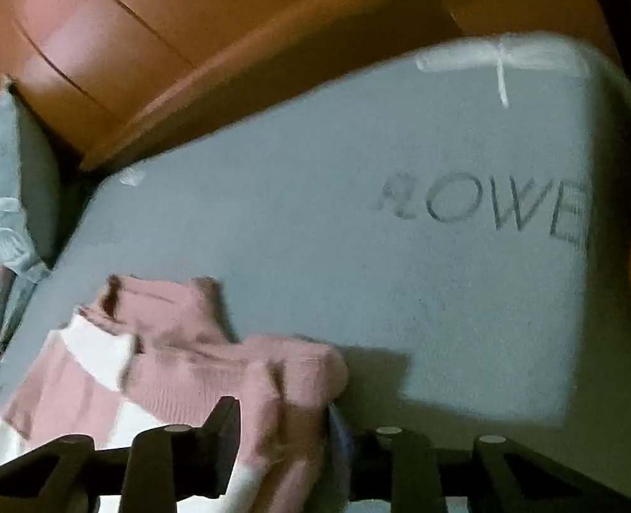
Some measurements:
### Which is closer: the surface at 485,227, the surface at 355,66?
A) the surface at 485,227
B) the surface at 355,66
A)

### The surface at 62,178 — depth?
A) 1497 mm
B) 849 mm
B)

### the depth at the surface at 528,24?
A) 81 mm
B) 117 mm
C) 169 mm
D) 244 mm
D)

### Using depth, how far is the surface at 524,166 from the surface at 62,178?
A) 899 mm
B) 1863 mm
A)

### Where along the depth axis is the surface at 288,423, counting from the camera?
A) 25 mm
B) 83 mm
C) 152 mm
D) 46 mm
C)

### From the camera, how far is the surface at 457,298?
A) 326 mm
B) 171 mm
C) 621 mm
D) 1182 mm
B)

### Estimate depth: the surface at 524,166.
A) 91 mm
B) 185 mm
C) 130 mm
B)

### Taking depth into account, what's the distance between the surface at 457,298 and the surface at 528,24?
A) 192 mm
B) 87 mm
A)

